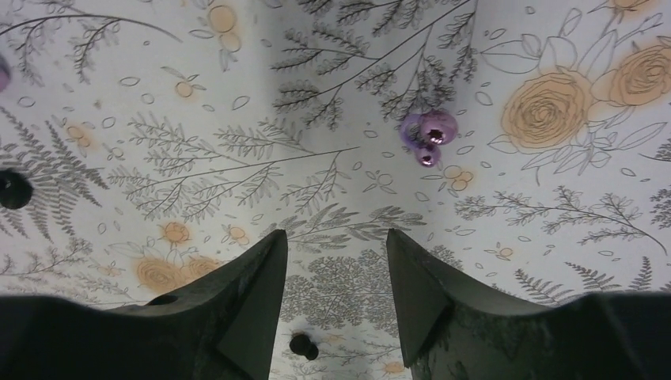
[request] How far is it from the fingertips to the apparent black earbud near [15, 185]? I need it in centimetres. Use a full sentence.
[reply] Distance from the claw tips to the apparent black earbud near [15, 185] is estimated at 21.7 centimeters.
